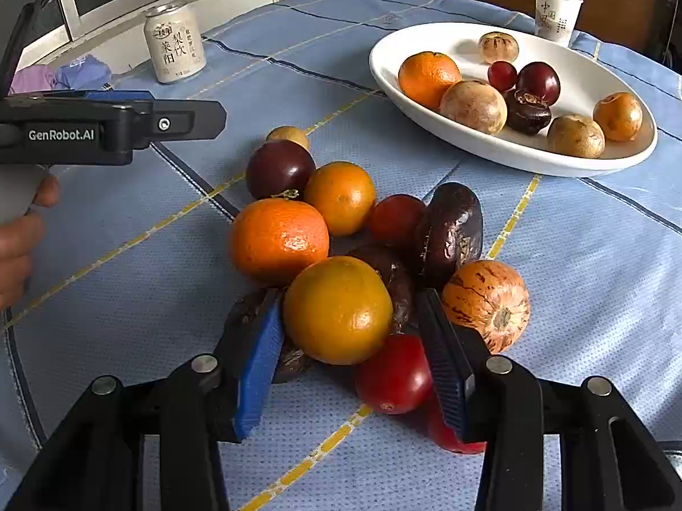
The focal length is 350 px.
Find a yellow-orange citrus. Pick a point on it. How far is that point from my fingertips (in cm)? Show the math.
Where the fingertips would meet: at (356, 305), depth ≈ 12.9 cm
Yellow-orange citrus: at (337, 311), depth ≈ 10.3 cm
Forward = object depth - fingertip depth = 10.3 - 12.9 = -2.6 cm
Right of the fingertips ≈ -0.6 cm
Down from the fingertips ≈ -0.6 cm
Distance = sqrt(forward^2 + right^2 + down^2) = sqrt((-2.6)^2 + (-0.6)^2 + (-0.6)^2) = 2.7 cm
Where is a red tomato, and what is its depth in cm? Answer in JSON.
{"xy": [392, 374], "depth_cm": 11.1}
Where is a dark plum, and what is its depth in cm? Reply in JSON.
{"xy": [280, 168], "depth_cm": 18.6}
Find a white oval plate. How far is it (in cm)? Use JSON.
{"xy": [523, 163], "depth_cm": 18.9}
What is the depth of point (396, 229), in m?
0.160
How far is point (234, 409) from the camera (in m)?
0.064
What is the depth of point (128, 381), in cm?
12.2
